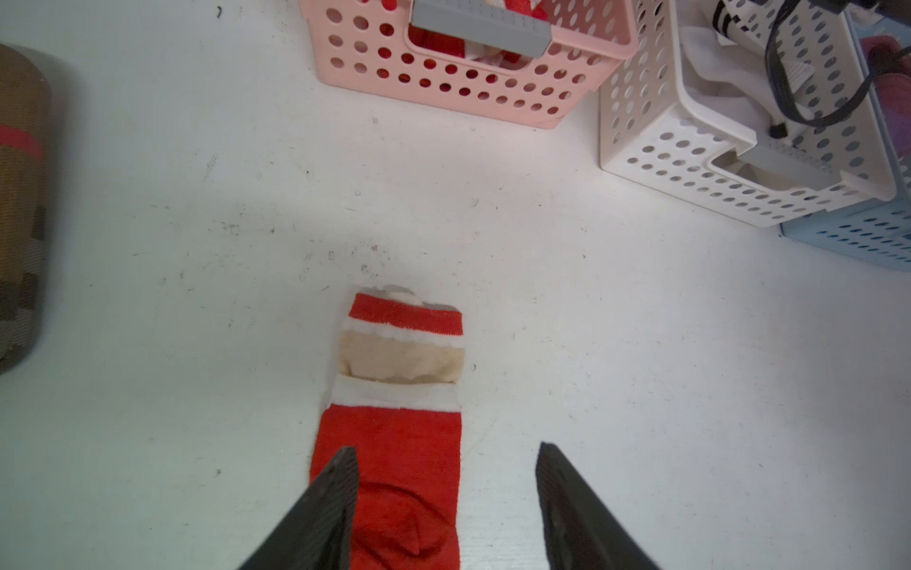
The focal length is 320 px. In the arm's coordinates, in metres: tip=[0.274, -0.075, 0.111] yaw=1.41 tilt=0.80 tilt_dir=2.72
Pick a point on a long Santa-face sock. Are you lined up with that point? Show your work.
Long Santa-face sock: at (394, 414)
Going straight down, the gripper lands at: (407, 426)
Error right in the image: about -0.008 m
Error up in the image: about 0.006 m
Image right, in the arm's axes = (cos(yaw), sin(yaw)) = (cos(1.41), sin(1.41)) = (0.160, 0.987)
Image up, in the arm's axes = (-sin(yaw), cos(yaw)) = (-0.987, 0.160)
Move = error right * image right + error up * image up = -0.008 * (0.160, 0.987) + 0.006 * (-0.987, 0.160) = (-0.007, -0.007) m
Goal = tip + move = (0.274, -0.075) + (-0.007, -0.007) = (0.267, -0.082) m
Distance to move = sqrt((-0.007)^2 + (-0.007)^2) = 0.010 m
Lined up (within 0.02 m)? 0.010 < 0.02, so yes
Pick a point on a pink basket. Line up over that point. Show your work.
Pink basket: at (365, 52)
Going straight down, the gripper lands at: (407, 426)
Error right in the image: about -0.039 m
Error up in the image: about 0.208 m
Image right, in the arm's axes = (cos(yaw), sin(yaw)) = (cos(1.41), sin(1.41)) = (0.160, 0.987)
Image up, in the arm's axes = (-sin(yaw), cos(yaw)) = (-0.987, 0.160)
Move = error right * image right + error up * image up = -0.039 * (0.160, 0.987) + 0.208 * (-0.987, 0.160) = (-0.212, -0.005) m
Goal = tip + move = (0.274, -0.075) + (-0.212, -0.005) = (0.062, -0.080) m
Distance to move = sqrt((-0.212)^2 + (-0.005)^2) = 0.212 m
Lined up to begin with (within 0.02 m)? 0.212 >= 0.02, so no
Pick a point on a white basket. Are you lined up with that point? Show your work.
White basket: at (665, 137)
Going straight down, the gripper lands at: (407, 426)
Error right in the image: about 0.175 m
Error up in the image: about 0.181 m
Image right, in the arm's axes = (cos(yaw), sin(yaw)) = (cos(1.41), sin(1.41)) = (0.160, 0.987)
Image up, in the arm's axes = (-sin(yaw), cos(yaw)) = (-0.987, 0.160)
Move = error right * image right + error up * image up = 0.175 * (0.160, 0.987) + 0.181 * (-0.987, 0.160) = (-0.151, 0.202) m
Goal = tip + move = (0.274, -0.075) + (-0.151, 0.202) = (0.123, 0.127) m
Distance to move = sqrt((-0.151)^2 + 0.202^2) = 0.252 m
Lined up (within 0.02 m)? 0.252 >= 0.02, so no
